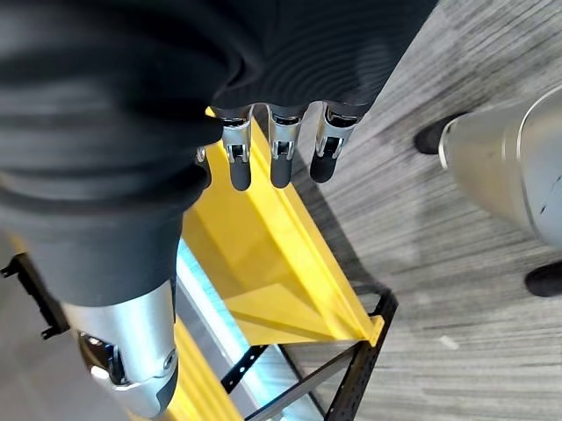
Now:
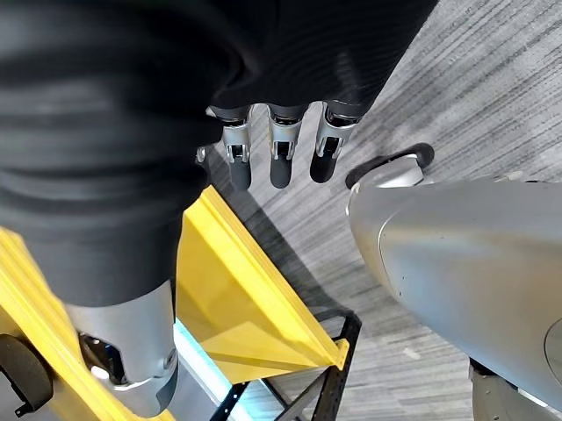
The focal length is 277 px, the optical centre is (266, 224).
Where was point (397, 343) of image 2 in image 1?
[434, 329]
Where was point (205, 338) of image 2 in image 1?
[230, 296]
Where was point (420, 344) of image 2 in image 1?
[461, 333]
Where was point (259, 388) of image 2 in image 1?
[274, 354]
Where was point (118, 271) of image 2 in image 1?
on the gripper
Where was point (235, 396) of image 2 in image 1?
[252, 358]
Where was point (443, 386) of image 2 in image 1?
[478, 381]
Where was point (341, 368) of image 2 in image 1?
[373, 345]
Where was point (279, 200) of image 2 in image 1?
hidden
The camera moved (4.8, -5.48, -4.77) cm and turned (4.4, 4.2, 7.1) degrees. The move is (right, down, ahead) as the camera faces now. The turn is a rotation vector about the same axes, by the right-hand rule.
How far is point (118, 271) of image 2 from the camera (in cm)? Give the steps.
Match in image 1: it moves with the camera, so can't triangulate
Depth ≈ 6.1 cm
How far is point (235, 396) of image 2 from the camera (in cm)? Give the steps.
Match in image 1: (252, 358)
Lens distortion: small
With the camera's turn undone = (252, 358) rotated by (-4.4, -4.2, -7.1) degrees = (249, 388)
Disparity in x = 249 - 235 = 14 px
Pixels from centre = 249 - 266 = -17 px
Depth = (focal length × move right - pixels from centre × move ahead) / disparity = (277 × 4.8 - (-17) × (-4.77)) / 14 = (1329.6 - 81.09) / 14 = 1248.51 / 14 = 89.2 cm
